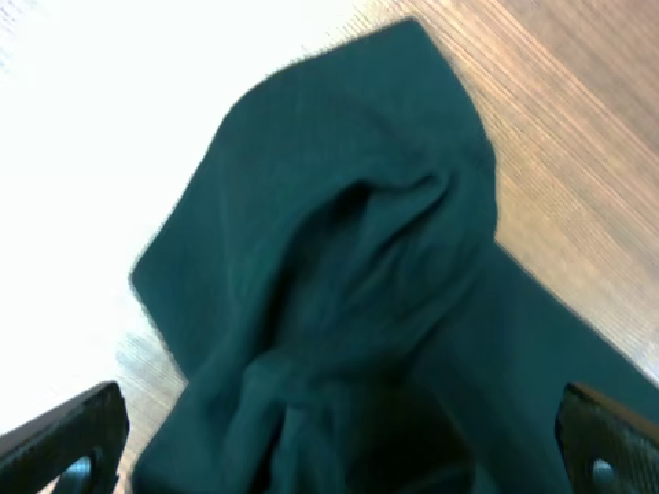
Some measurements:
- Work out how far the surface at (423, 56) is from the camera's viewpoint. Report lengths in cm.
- I'd estimate 18.8 cm.
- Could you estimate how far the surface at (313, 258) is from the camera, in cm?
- It's about 18.6 cm away.
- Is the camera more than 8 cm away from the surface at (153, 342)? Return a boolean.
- True
